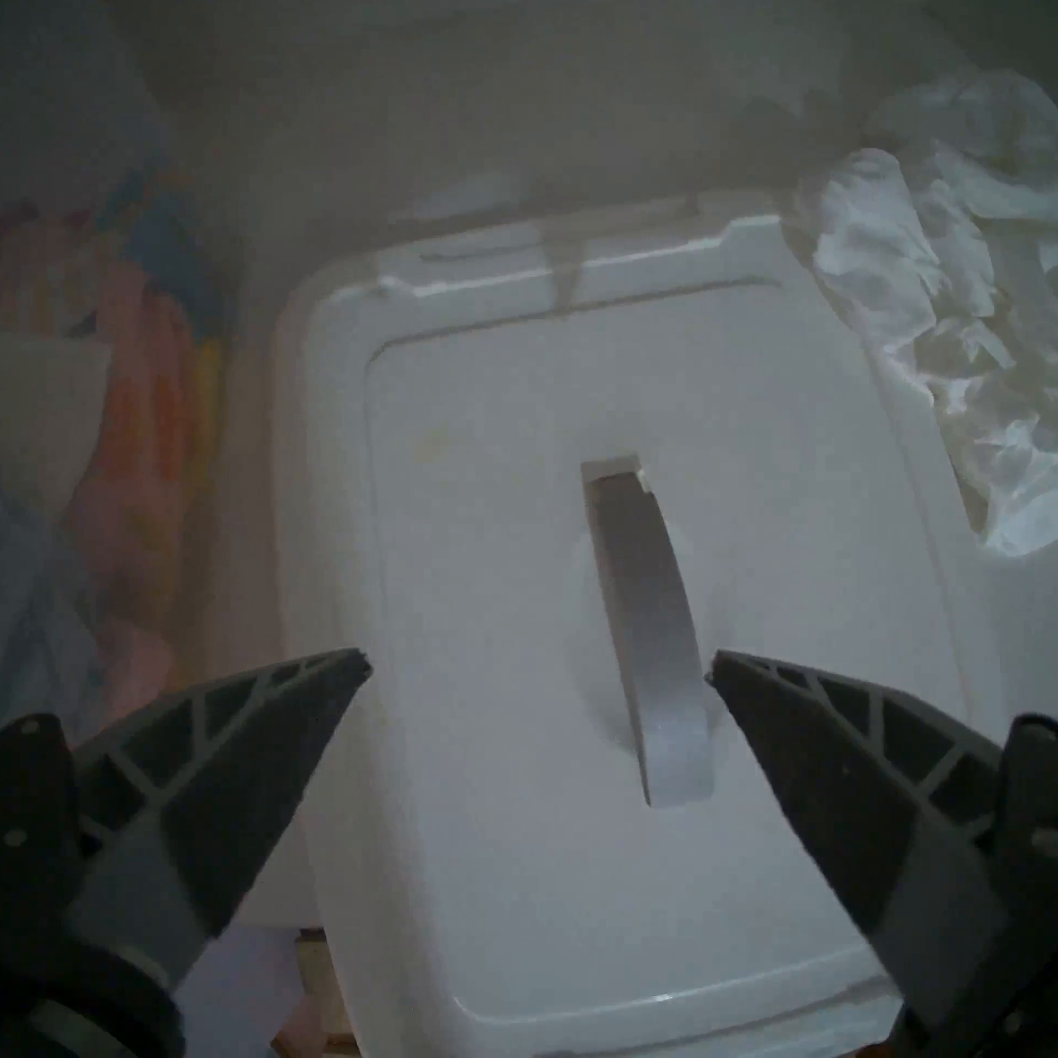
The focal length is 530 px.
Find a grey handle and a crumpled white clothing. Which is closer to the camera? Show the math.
Grey handle: pixel (648, 618), depth ≈ 18.8 cm
Crumpled white clothing: pixel (975, 366), depth ≈ 21.1 cm
Compare the depths: 18.8 < 21.1
Answer: grey handle
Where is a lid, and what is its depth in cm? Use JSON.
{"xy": [497, 427], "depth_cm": 23.4}
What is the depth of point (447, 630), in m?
0.216
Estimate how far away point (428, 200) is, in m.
0.275
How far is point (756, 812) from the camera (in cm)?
19.5
